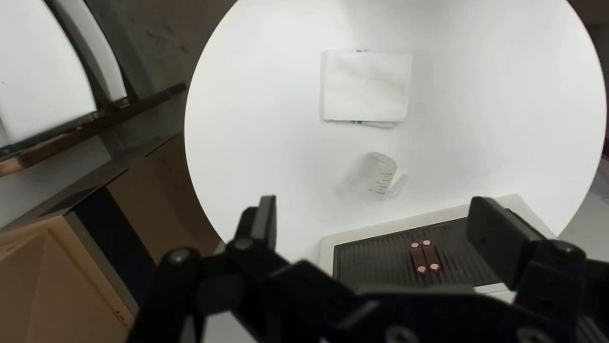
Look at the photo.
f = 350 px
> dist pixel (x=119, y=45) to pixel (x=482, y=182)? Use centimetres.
137.8 centimetres or so.
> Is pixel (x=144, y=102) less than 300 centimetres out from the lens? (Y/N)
Y
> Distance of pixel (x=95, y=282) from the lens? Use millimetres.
1012 millimetres from the camera.
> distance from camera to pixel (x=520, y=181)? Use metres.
About 0.776 metres.
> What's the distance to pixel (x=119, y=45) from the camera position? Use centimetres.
About 137.7 centimetres from the camera.
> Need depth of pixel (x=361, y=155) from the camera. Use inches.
About 31.2 inches from the camera.
